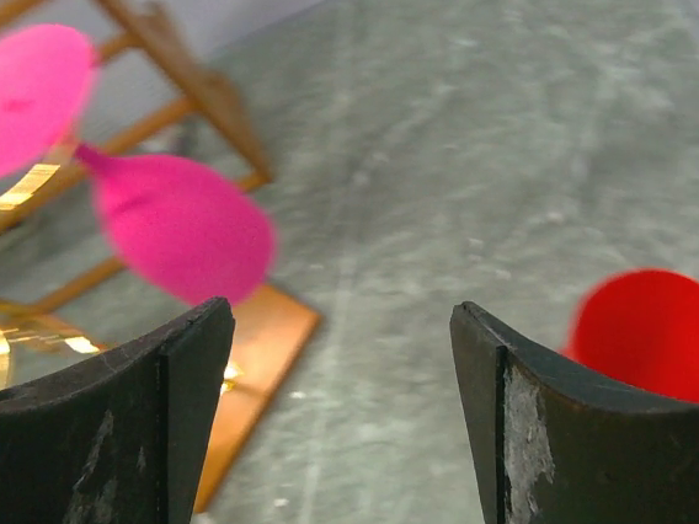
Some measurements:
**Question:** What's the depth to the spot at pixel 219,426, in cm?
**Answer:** Seen from the camera, the spot at pixel 219,426 lies at a depth of 46.0 centimeters.

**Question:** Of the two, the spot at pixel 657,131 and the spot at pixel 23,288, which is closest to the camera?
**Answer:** Between the spot at pixel 657,131 and the spot at pixel 23,288, the one more in the foreground is the spot at pixel 657,131.

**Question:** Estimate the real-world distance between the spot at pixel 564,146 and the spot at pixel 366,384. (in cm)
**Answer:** As the crow flies, the spot at pixel 564,146 to the spot at pixel 366,384 is 30.4 centimeters.

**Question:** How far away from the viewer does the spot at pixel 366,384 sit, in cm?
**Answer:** Looking through the camera, the spot at pixel 366,384 is about 45.2 centimeters away.

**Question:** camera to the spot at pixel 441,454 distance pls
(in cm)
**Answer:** The distance from the camera to the spot at pixel 441,454 is 41.3 centimeters.

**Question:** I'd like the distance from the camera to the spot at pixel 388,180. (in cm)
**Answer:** From where the picture was taken, the spot at pixel 388,180 is about 52.1 centimeters away.

